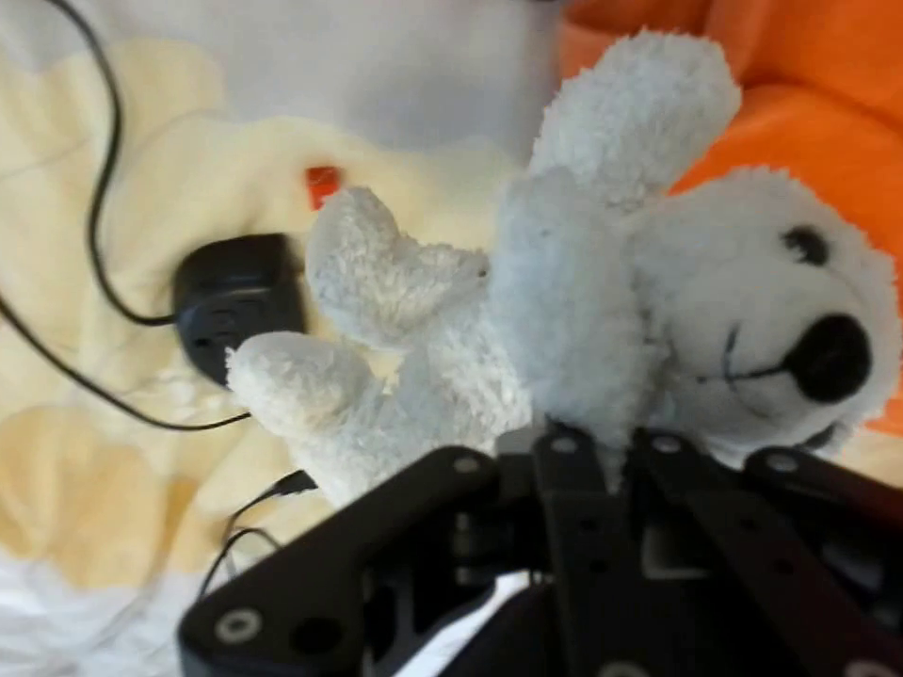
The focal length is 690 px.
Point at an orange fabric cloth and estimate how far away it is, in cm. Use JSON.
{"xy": [893, 106], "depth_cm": 31.4}
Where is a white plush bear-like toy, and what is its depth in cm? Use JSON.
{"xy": [687, 312], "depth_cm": 15.5}
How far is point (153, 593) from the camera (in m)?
0.56
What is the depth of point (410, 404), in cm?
18.7
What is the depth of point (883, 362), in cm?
15.0
